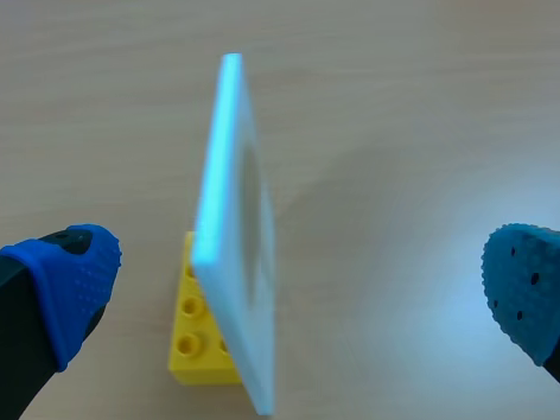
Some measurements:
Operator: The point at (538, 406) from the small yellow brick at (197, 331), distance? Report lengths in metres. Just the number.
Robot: 0.129
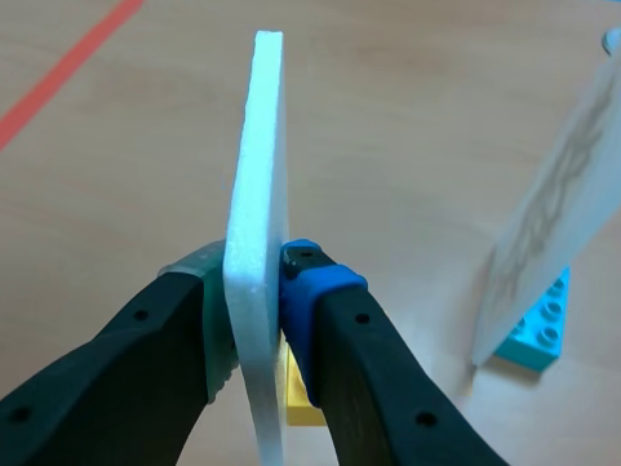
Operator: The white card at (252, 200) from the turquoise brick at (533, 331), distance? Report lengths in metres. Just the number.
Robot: 0.212
